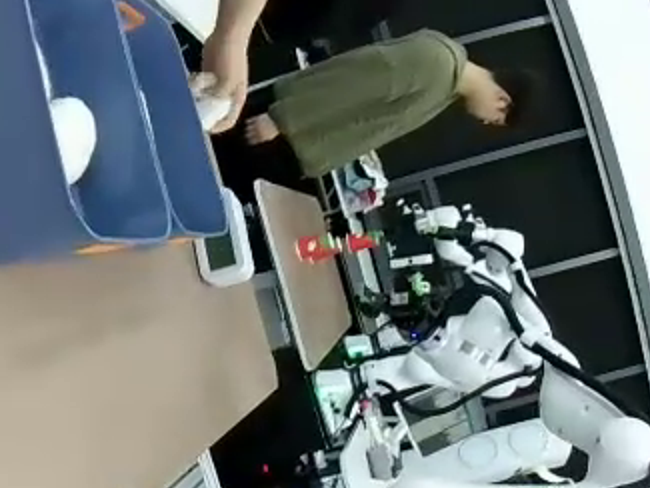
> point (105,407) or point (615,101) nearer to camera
point (105,407)
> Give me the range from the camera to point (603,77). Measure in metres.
4.13 m
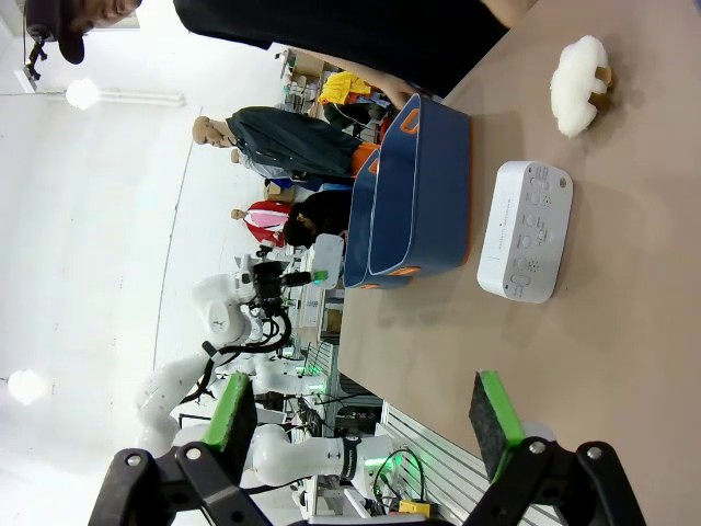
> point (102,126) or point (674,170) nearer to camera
point (674,170)
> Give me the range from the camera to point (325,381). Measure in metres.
2.13 m
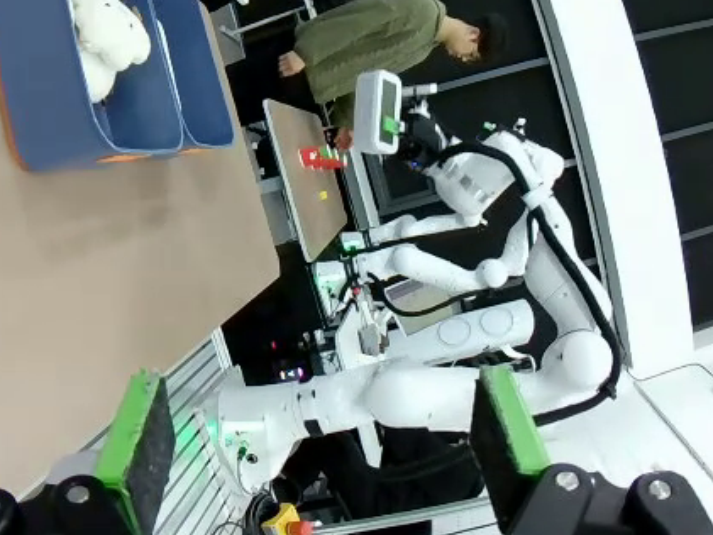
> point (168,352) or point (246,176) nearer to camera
point (168,352)
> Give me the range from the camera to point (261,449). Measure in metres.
1.09 m
